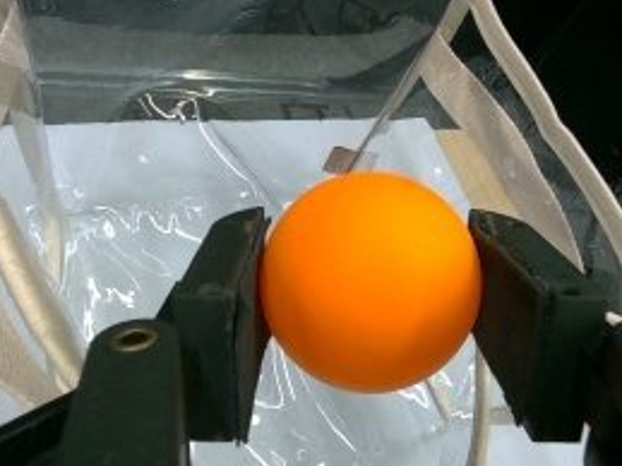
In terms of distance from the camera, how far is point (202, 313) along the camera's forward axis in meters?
0.072

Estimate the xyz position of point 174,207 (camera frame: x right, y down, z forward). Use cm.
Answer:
(-9.6, -1.8, 36.8)

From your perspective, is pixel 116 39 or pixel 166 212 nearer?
pixel 116 39

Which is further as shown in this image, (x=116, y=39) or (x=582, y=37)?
(x=582, y=37)

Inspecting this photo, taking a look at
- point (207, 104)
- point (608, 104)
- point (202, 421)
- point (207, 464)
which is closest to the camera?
point (202, 421)

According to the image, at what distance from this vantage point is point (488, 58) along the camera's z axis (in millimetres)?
250

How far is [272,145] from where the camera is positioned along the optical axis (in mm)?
425

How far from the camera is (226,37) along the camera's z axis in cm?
30.2

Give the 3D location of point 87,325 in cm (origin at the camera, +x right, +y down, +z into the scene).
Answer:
(-13.2, 5.5, 31.2)

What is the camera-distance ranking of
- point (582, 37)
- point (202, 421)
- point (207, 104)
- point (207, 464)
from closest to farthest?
point (202, 421), point (207, 464), point (207, 104), point (582, 37)

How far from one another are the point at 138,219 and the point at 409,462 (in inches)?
9.42

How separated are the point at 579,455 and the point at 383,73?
30.6 cm

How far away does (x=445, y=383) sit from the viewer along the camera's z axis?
36.5 centimetres

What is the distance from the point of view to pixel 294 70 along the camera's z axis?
344mm

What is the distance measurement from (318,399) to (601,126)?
1.398 meters

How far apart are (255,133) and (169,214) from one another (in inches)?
4.19

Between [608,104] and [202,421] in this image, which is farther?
[608,104]

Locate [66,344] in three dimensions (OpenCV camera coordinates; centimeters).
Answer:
(-5.0, 2.3, 10.8)

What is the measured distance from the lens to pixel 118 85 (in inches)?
12.11

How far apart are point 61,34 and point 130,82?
0.056 m

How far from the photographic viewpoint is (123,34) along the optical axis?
0.272 metres

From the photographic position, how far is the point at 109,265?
0.337 metres

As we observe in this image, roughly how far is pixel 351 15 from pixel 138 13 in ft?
0.393
